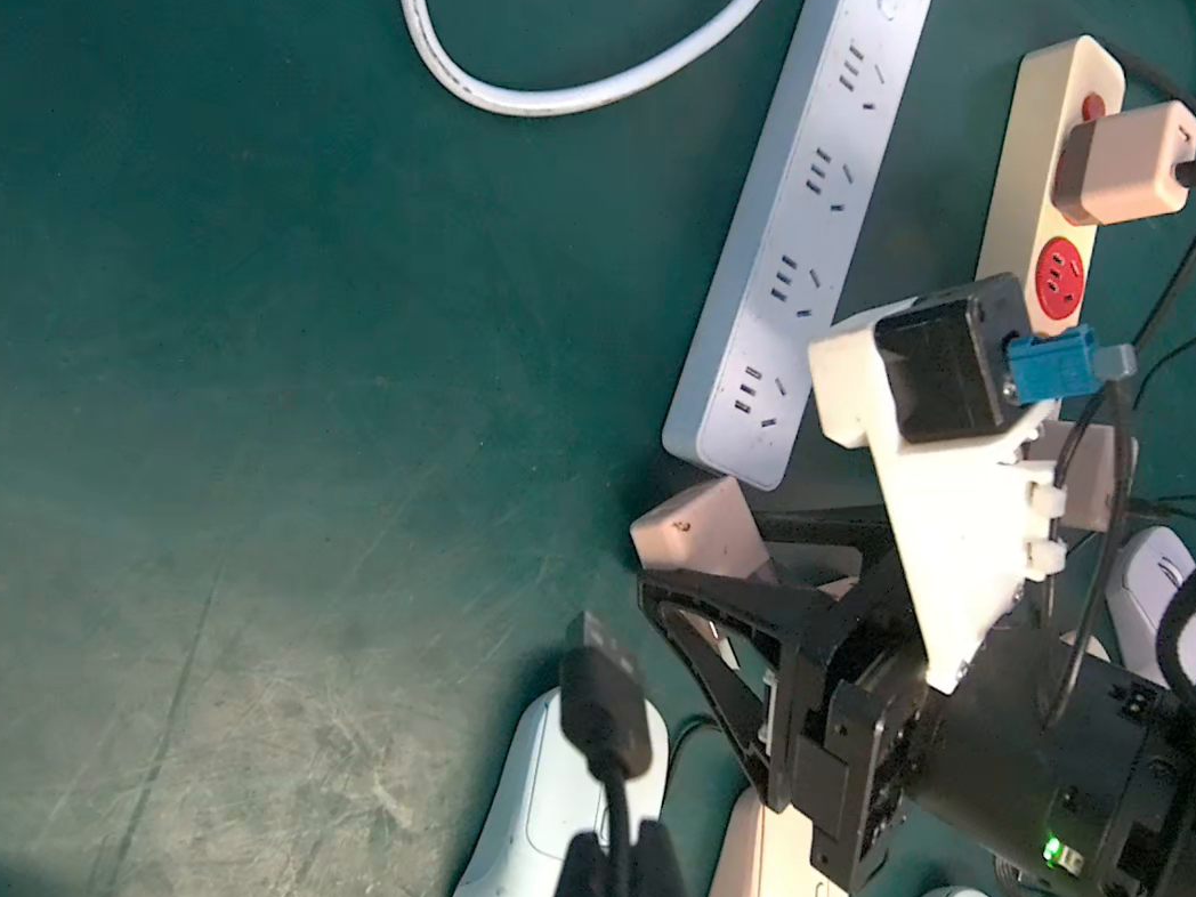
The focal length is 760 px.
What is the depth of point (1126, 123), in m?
0.333
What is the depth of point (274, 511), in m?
0.229
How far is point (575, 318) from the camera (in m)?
0.271
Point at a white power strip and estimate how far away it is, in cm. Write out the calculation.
Position in the image: (830, 120)
Edge pixels: (752, 161), (867, 199)
Apparent span = sqrt((867 - 752)**2 + (199 - 161)**2) = 121 px
Physical span ~ 4.8 cm
Depth = focal length * physical span / apparent span = 760 * 4.8 / 121 = 30.1 cm
